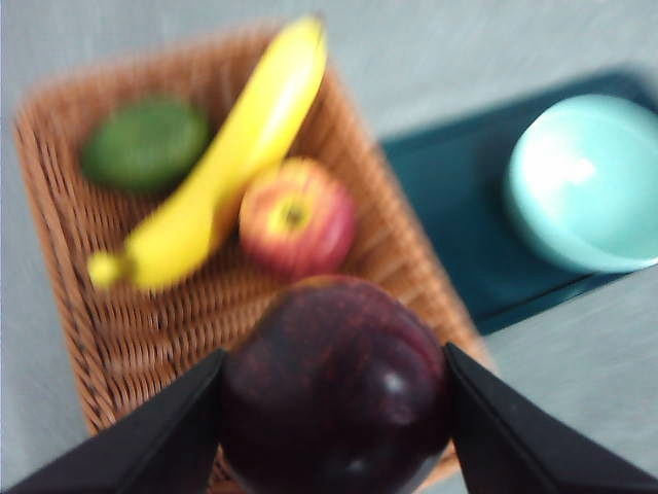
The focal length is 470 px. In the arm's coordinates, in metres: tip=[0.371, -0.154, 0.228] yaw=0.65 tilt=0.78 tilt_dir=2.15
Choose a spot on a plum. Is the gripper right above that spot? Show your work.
Plum: pixel (334, 387)
Going straight down, the gripper lands at: (340, 360)
Gap right in the image ≈ -0.003 m
Gap up in the image ≈ -0.010 m
Image right, in the arm's axes = (cos(yaw), sin(yaw)) = (cos(0.65), sin(0.65)) = (0.796, 0.605)
Image up, in the arm's axes = (-sin(yaw), cos(yaw)) = (-0.605, 0.796)
Move = gap right × image right + gap up × image up = -0.003 × (0.796, 0.605) + (-0.010) × (-0.605, 0.796) = (0.004, -0.010) m
New position = tip + move = (0.371, -0.154) + (0.004, -0.010) = (0.375, -0.164) m
Length of the move = √(0.004² + (-0.010)²) = 0.011 m
Lined up (within 0.02 m)? 0.011 < 0.02, so yes
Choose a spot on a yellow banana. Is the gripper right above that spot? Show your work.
Yellow banana: pixel (222, 176)
Going straight down, the gripper lands at: (340, 360)
Gap right in the image ≈ -0.063 m
Gap up in the image ≈ 0.135 m
Image right, in the arm's axes = (cos(yaw), sin(yaw)) = (cos(0.65), sin(0.65)) = (0.796, 0.605)
Image up, in the arm's axes = (-sin(yaw), cos(yaw)) = (-0.605, 0.796)
Move = gap right × image right + gap up × image up = -0.063 × (0.796, 0.605) + 0.135 × (-0.605, 0.796) = (-0.132, 0.069) m
New position = tip + move = (0.371, -0.154) + (-0.132, 0.069) = (0.239, -0.085) m
Length of the move = √((-0.132)² + 0.069²) = 0.149 m
Lined up (within 0.02 m)? 0.149 ≥ 0.02, so no
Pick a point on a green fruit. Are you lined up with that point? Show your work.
Green fruit: pixel (144, 144)
Going straight down, the gripper lands at: (340, 360)
Gap right in the image ≈ -0.110 m
Gap up in the image ≈ 0.151 m
Image right, in the arm's axes = (cos(yaw), sin(yaw)) = (cos(0.65), sin(0.65)) = (0.796, 0.605)
Image up, in the arm's axes = (-sin(yaw), cos(yaw)) = (-0.605, 0.796)
Move = gap right × image right + gap up × image up = -0.110 × (0.796, 0.605) + 0.151 × (-0.605, 0.796) = (-0.179, 0.054) m
New position = tip + move = (0.371, -0.154) + (-0.179, 0.054) = (0.192, -0.100) m
Length of the move = √((-0.179)² + 0.054²) = 0.187 m
Lined up (within 0.02 m)? 0.187 ≥ 0.02, so no
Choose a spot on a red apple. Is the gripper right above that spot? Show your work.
Red apple: pixel (298, 216)
Going straight down, the gripper lands at: (340, 360)
Gap right in the image ≈ -0.016 m
Gap up in the image ≈ 0.100 m
Image right, in the arm's axes = (cos(yaw), sin(yaw)) = (cos(0.65), sin(0.65)) = (0.796, 0.605)
Image up, in the arm's axes = (-sin(yaw), cos(yaw)) = (-0.605, 0.796)
Move = gap right × image right + gap up × image up = -0.016 × (0.796, 0.605) + 0.100 × (-0.605, 0.796) = (-0.073, 0.070) m
New position = tip + move = (0.371, -0.154) + (-0.073, 0.070) = (0.298, -0.084) m
Length of the move = √((-0.073)² + 0.070²) = 0.101 m
Lined up (within 0.02 m)? 0.101 ≥ 0.02, so no
